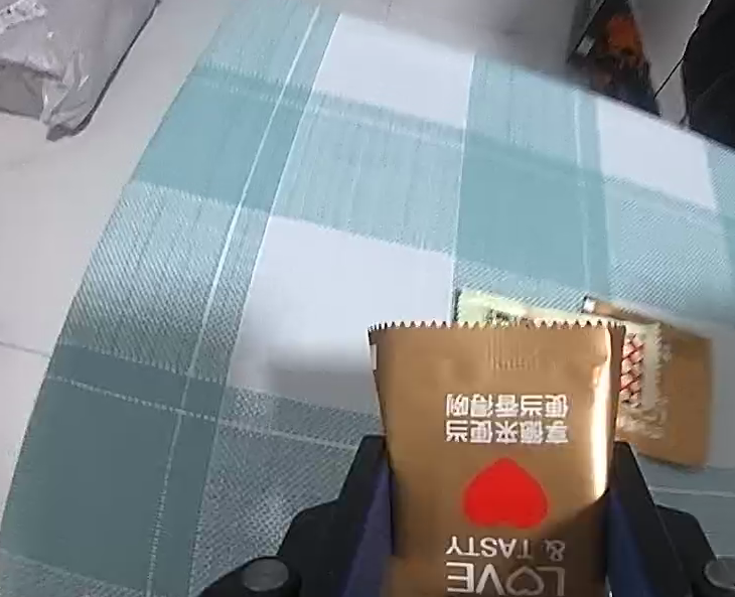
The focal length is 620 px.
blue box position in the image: not found
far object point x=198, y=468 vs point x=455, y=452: point x=198, y=468
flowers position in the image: not in this picture
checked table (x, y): x=312, y=226
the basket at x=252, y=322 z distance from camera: not visible
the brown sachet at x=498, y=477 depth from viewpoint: 10 cm
